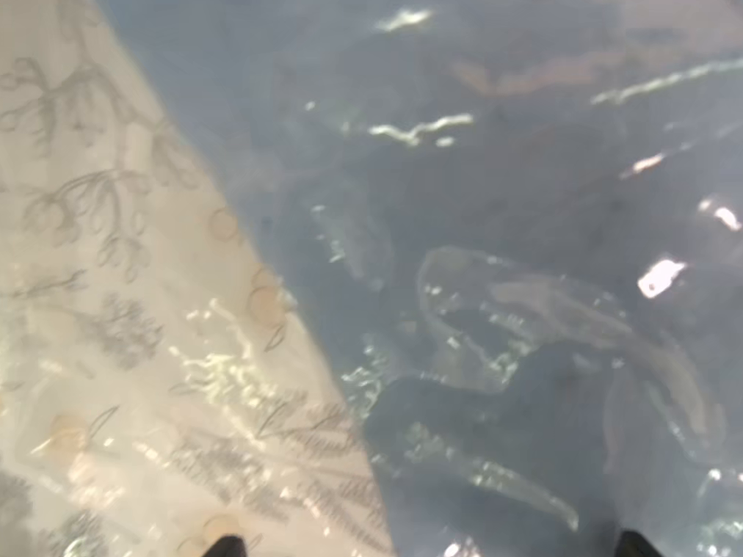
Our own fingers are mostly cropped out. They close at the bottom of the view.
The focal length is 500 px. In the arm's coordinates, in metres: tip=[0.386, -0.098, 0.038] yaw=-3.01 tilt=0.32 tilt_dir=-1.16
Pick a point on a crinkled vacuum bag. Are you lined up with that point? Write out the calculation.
Crinkled vacuum bag: at (421, 211)
Going straight down, the gripper lands at: (429, 481)
Error right in the picture ≈ -0.001 m
Error up in the picture ≈ 0.061 m
Picture right, in the arm's axes = (cos(yaw), sin(yaw)) = (cos(-3.01), sin(-3.01)) = (-0.991, -0.131)
Picture up, in the arm's axes = (-sin(yaw), cos(yaw)) = (0.131, -0.991)
Move = error right × picture right + error up × picture up = -0.001 × (-0.991, -0.131) + 0.061 × (0.131, -0.991) = (0.009, -0.060) m
Goal = tip + move = (0.386, -0.098) + (0.009, -0.060) = (0.395, -0.158) m
Length of the move = √(0.009² + (-0.060)²) = 0.061 m
Lined up (within 0.02 m)? 0.061 ≥ 0.02, so no
